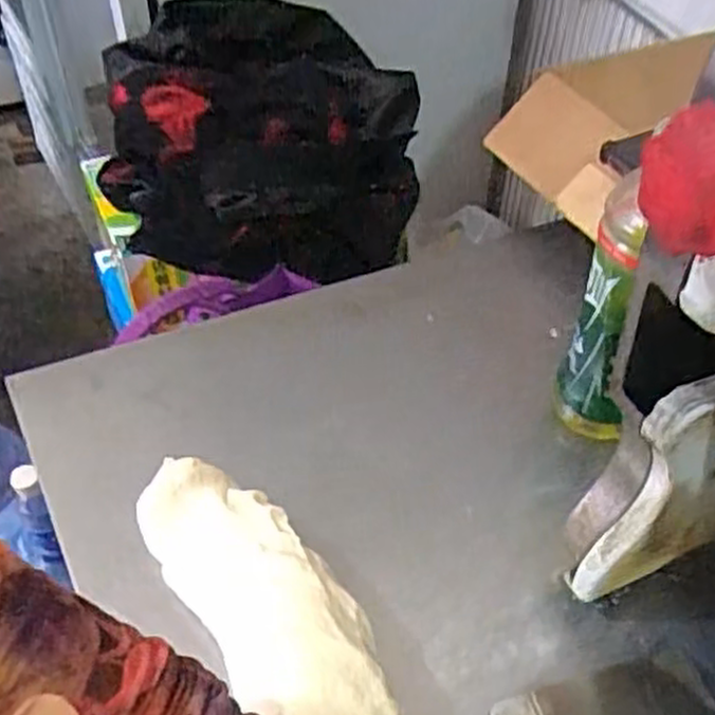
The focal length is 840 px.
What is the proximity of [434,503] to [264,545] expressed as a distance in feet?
0.454

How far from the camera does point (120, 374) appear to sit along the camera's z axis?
642 millimetres

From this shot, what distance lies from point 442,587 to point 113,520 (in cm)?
23.5

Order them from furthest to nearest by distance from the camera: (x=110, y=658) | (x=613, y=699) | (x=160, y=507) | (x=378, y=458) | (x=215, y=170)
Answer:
(x=215, y=170) > (x=378, y=458) > (x=160, y=507) > (x=613, y=699) > (x=110, y=658)

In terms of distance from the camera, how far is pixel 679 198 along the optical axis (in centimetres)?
28.3

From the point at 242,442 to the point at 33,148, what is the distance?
184.4 centimetres

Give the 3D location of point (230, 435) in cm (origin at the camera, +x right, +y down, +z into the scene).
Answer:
(-9.3, 5.9, 61.7)

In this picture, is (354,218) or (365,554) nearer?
(365,554)

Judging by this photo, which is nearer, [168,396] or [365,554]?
[365,554]

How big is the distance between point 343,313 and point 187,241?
1.144ft

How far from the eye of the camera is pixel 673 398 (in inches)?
15.33

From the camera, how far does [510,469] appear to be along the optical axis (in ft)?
1.941

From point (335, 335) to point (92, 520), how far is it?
0.239 m

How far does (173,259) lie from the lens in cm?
101.4

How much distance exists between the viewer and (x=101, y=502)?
0.586 meters

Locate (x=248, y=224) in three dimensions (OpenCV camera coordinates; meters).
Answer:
(-0.121, -0.141, 0.981)

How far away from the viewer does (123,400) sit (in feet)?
2.074

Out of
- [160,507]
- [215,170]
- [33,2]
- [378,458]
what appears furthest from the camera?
[33,2]

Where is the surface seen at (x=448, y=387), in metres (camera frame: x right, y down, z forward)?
(0.071, 0.026, 0.652)

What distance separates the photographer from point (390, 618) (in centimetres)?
50.8

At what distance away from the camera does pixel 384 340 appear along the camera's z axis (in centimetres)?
68.4

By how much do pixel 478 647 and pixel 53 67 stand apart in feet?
5.530

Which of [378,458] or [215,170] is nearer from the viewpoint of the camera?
[378,458]
